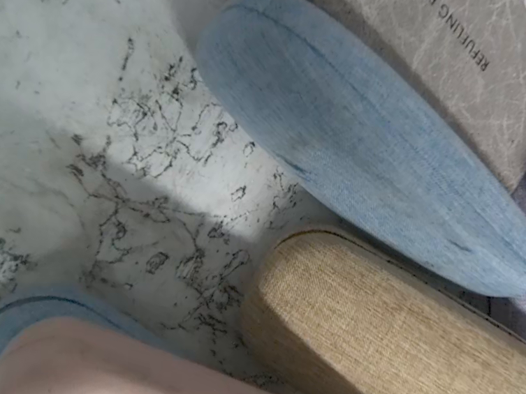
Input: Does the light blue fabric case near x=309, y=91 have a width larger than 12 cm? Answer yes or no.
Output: No.
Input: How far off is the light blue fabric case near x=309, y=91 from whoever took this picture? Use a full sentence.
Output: The estimated depth of the light blue fabric case near x=309, y=91 from the camera is 13.2 cm.
